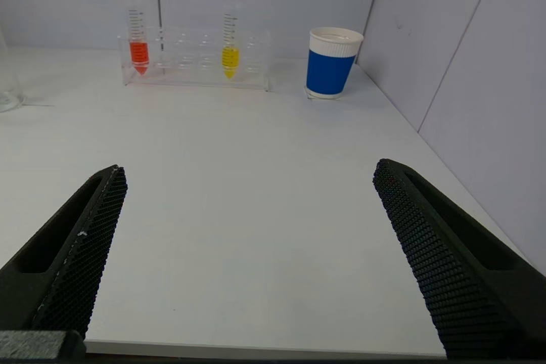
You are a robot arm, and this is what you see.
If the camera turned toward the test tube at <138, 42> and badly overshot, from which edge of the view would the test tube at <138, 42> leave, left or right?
right
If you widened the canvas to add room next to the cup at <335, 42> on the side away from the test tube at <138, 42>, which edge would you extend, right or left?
right
